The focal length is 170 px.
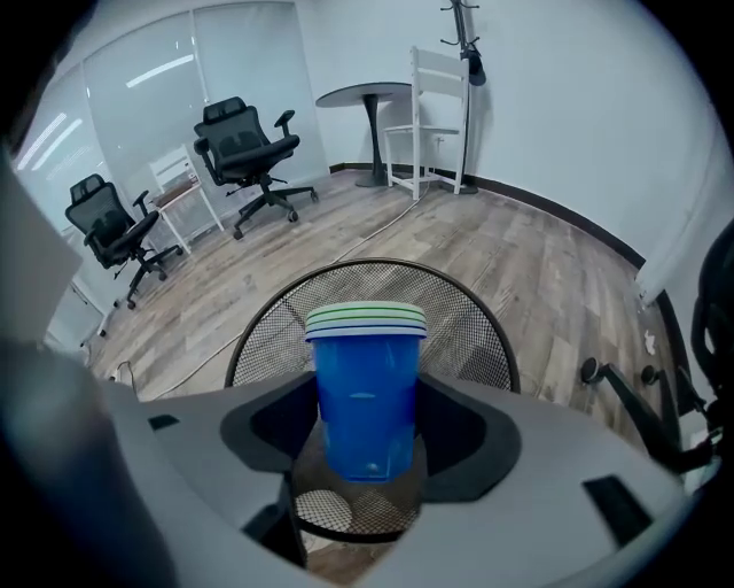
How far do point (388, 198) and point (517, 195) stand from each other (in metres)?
0.971

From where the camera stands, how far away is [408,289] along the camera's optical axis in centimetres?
50.0

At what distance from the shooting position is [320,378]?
0.080 metres

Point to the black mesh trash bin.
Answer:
(470,323)

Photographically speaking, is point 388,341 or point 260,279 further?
point 260,279

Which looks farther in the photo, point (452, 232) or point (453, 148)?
point (453, 148)

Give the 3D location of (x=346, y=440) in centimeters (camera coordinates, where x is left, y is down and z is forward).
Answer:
(1.0, 7.5, 6.8)

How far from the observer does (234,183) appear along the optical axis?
0.908 m

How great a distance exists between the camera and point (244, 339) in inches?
5.33

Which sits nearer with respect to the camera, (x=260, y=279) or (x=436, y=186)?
(x=260, y=279)

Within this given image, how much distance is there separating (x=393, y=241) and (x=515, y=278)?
468 mm

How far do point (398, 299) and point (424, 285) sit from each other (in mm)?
96

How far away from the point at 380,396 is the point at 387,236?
2.322 ft

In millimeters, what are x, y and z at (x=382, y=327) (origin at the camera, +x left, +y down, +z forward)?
(-6, 17, 72)

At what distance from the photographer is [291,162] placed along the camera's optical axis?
1589 millimetres

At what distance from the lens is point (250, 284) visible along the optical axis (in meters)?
0.606

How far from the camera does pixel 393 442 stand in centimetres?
6.8

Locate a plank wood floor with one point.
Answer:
(538,264)

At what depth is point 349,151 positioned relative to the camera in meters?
1.793
